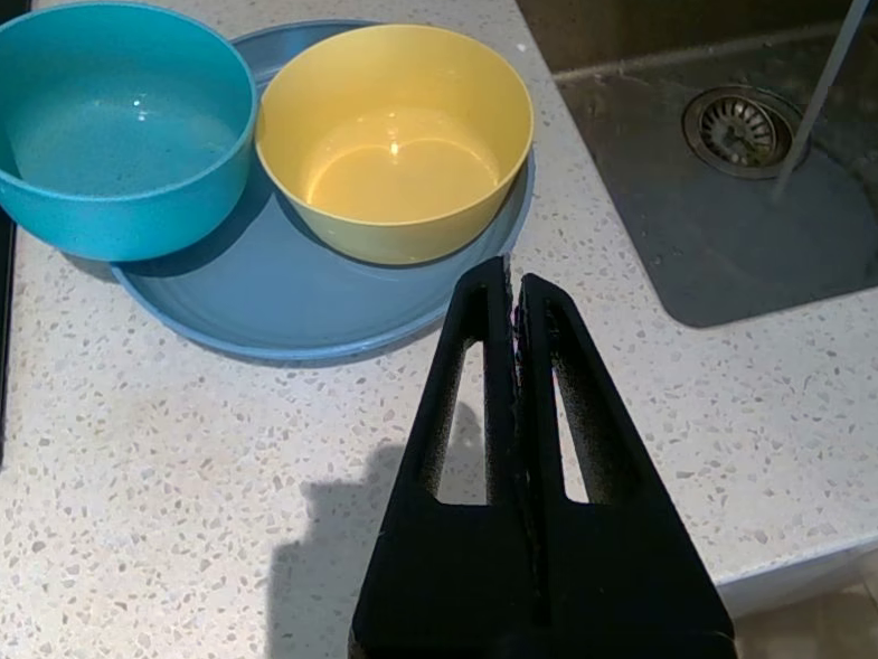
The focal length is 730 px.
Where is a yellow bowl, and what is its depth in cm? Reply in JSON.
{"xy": [396, 106], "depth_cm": 36.2}
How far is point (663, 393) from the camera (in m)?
0.303
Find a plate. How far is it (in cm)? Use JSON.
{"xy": [267, 297], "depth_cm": 32.1}
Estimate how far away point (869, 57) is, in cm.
69.7
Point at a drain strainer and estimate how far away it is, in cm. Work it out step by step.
Location: (739, 121)
Edge pixels: (685, 115), (790, 145)
Span in the image = √((790 − 685)² + (145 − 115)²) = 109 px
Actual span ≈ 9.5 cm
Distance = focal length × actual span / span in the image = 730 × 9.5 / 109 = 63.6 cm
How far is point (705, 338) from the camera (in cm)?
31.6
